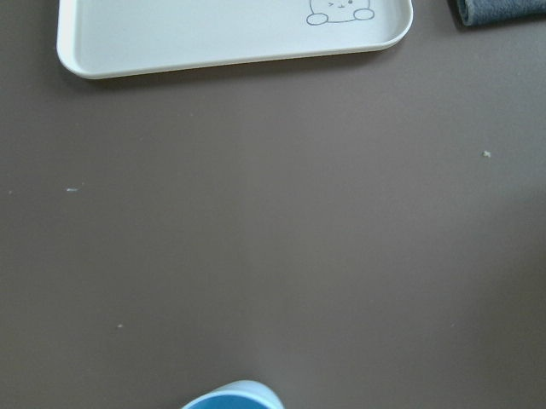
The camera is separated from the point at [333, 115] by 32.8 cm.
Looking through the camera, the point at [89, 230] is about 31.2 cm away.
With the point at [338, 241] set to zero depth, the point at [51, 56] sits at 5.0 cm.
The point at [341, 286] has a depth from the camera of 29.4 cm.
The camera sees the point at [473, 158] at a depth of 31.4 cm.
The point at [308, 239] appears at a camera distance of 30.3 cm.
